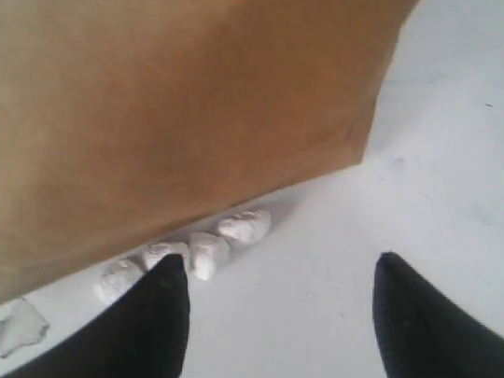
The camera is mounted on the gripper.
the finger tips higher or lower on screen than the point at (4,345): Higher.
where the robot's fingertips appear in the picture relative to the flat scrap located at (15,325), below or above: Above.
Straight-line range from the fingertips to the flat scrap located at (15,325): 157 mm.
